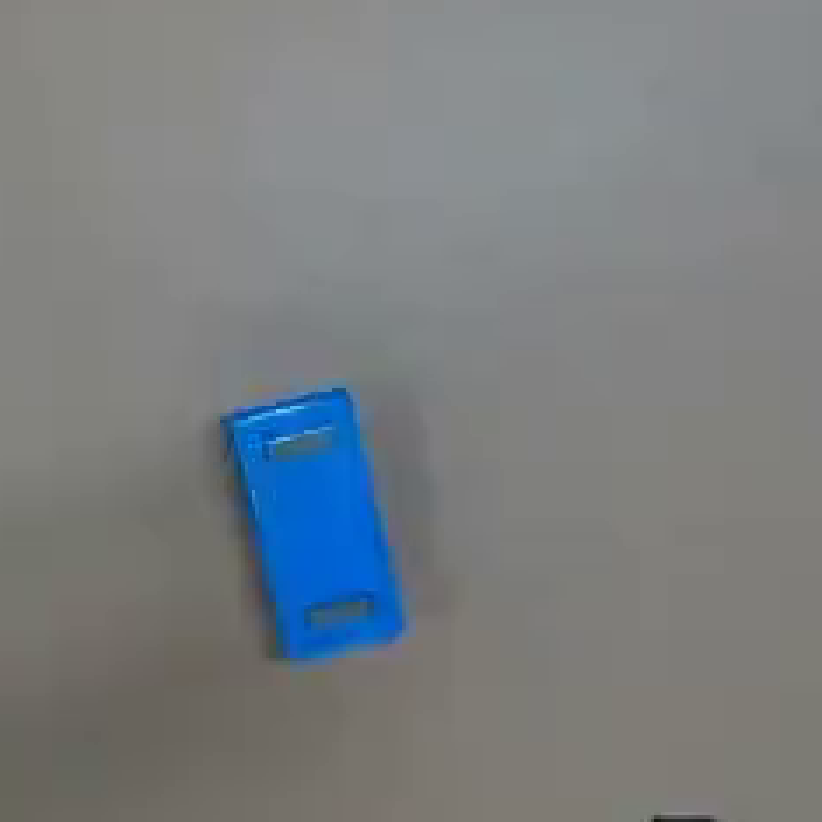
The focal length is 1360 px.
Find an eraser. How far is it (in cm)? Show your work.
Location: (316, 519)
Endpoints: (287, 400), (346, 652)
Size in pixels = √((346 − 287)² + (652 − 400)²) = 259 px
True size ≈ 10.9 cm
Depth = focal length × true size ÷ size in pixels = 1360 × 10.9 ÷ 259 = 57.2 cm
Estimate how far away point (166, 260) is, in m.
0.587
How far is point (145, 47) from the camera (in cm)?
58.2
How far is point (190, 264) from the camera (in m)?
0.587
